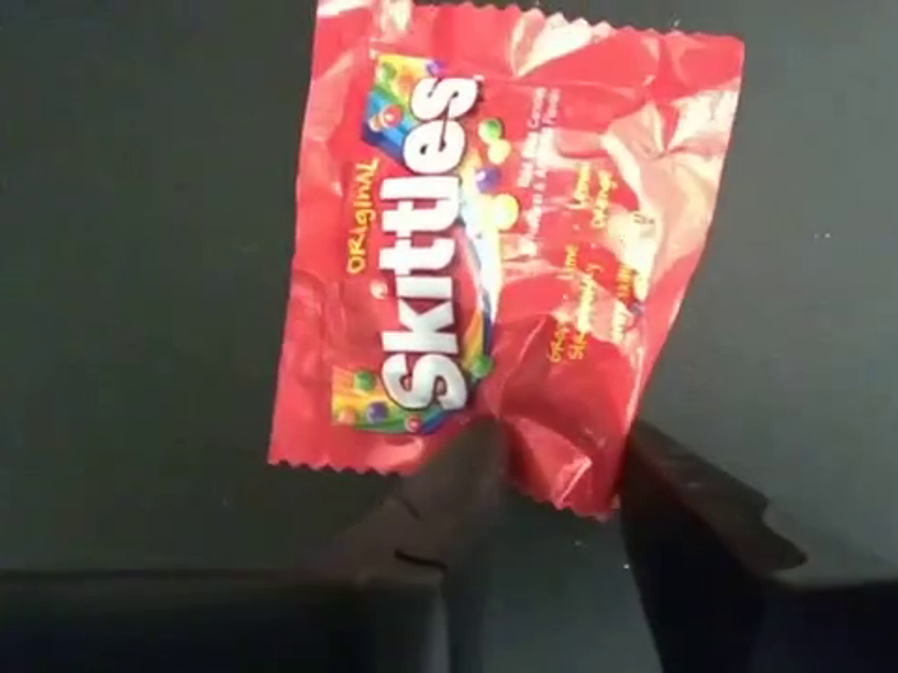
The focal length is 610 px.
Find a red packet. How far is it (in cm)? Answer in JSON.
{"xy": [517, 131], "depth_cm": 9.7}
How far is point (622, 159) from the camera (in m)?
0.095
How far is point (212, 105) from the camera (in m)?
0.104
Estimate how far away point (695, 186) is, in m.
0.097
